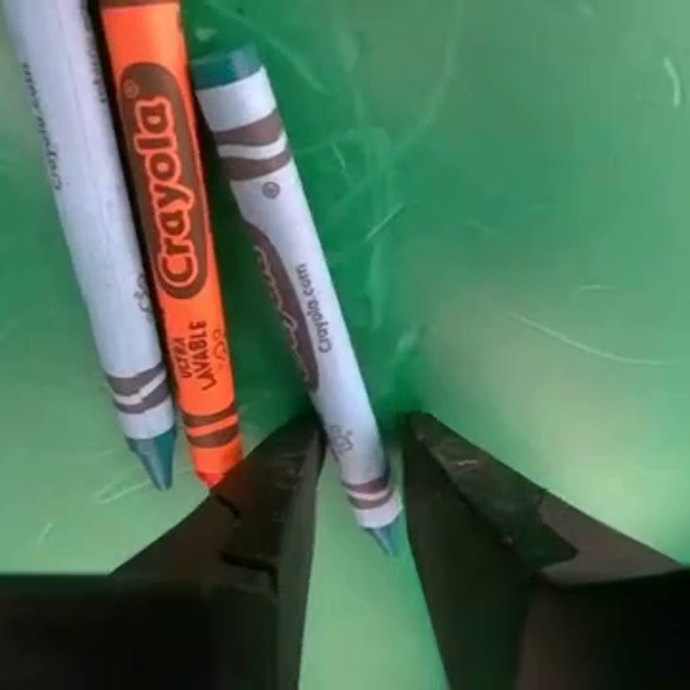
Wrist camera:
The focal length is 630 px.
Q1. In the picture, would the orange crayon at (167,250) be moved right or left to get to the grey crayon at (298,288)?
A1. right

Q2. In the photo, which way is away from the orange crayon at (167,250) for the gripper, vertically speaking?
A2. down

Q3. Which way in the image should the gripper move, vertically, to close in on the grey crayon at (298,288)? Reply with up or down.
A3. up

